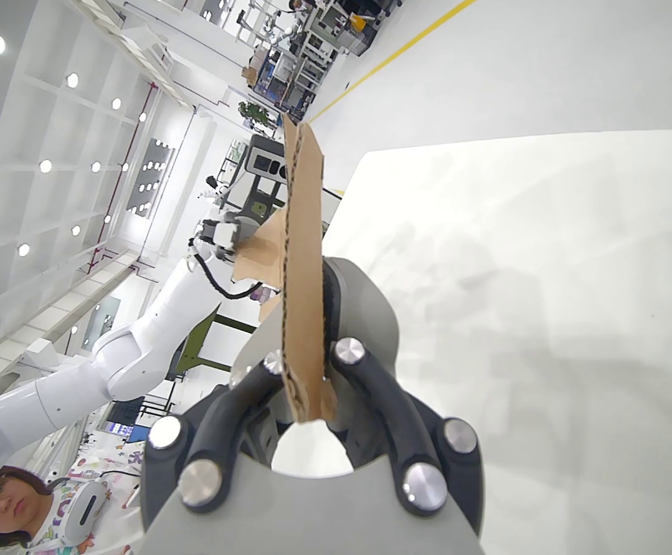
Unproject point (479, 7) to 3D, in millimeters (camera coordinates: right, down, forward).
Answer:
(835, -1564, 1594)

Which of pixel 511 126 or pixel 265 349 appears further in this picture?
pixel 511 126

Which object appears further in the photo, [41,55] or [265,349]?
[41,55]

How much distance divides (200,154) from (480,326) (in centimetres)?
587.7

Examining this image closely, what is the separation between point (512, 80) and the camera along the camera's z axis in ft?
3.981

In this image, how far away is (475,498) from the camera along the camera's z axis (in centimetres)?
6.0

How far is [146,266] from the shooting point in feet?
18.325

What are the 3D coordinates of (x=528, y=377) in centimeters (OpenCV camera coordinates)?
(13.4, 6.9, 20.5)

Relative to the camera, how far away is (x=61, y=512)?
679 mm

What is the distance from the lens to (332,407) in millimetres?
87

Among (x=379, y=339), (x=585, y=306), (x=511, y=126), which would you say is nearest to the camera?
(x=379, y=339)

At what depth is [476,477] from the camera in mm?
63

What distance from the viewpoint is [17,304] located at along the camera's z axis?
14.022 ft

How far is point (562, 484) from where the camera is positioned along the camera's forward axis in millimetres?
164

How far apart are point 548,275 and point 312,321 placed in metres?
0.207

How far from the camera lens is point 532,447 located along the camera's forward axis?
0.186m

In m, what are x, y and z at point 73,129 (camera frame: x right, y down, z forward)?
(-4.029, -2.276, 4.111)

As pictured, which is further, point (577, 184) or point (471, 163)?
point (471, 163)

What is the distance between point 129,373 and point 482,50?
2011 mm

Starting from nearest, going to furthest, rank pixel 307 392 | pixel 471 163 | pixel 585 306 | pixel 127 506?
pixel 307 392 → pixel 585 306 → pixel 471 163 → pixel 127 506

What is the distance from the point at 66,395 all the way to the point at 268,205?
0.468 metres

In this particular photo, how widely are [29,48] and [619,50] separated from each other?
5324 millimetres

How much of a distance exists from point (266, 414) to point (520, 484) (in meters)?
0.200
